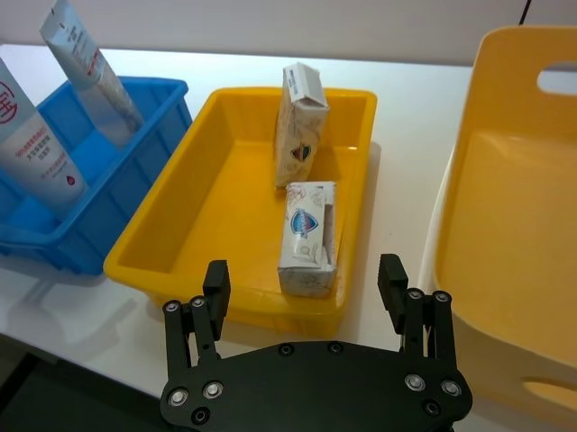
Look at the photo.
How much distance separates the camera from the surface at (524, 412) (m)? ~0.22 meters
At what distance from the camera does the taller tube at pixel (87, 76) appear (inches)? ~13 inches
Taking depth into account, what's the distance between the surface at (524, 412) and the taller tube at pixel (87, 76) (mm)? ~446 millimeters
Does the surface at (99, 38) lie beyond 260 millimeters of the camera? yes
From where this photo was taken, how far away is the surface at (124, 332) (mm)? ~304 millimeters
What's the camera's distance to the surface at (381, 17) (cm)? ~47 centimeters
